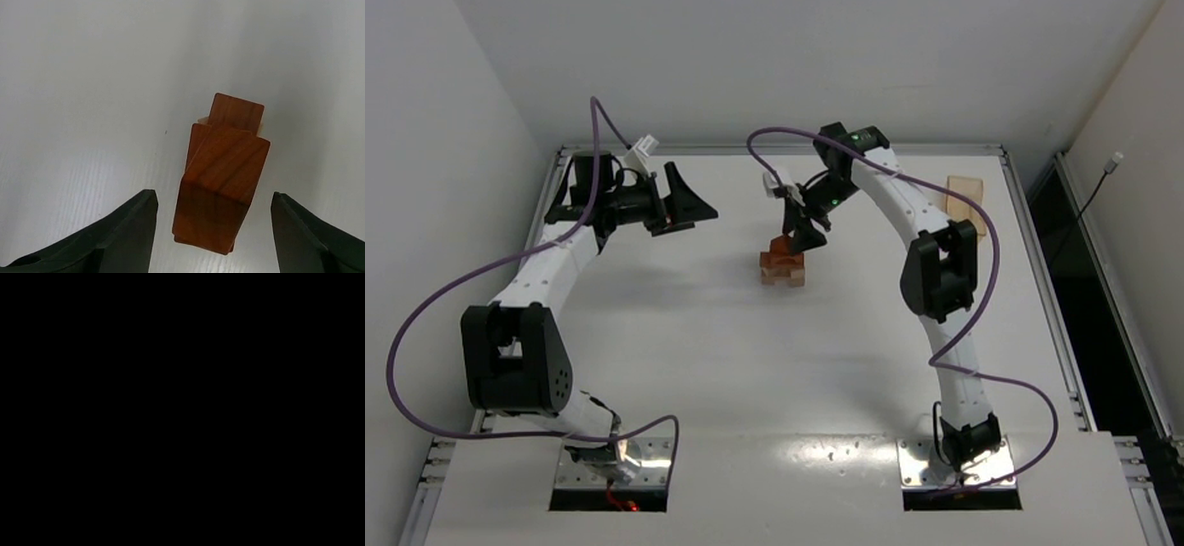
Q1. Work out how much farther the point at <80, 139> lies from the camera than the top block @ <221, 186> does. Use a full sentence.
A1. From the camera, the point at <80, 139> is more distant than the top block @ <221, 186> by 6.5 inches.

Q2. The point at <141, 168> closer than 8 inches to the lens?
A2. No.

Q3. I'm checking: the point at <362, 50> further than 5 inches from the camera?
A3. Yes.

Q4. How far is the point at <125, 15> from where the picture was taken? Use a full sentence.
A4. The camera sees the point at <125, 15> at a depth of 12.0 inches.

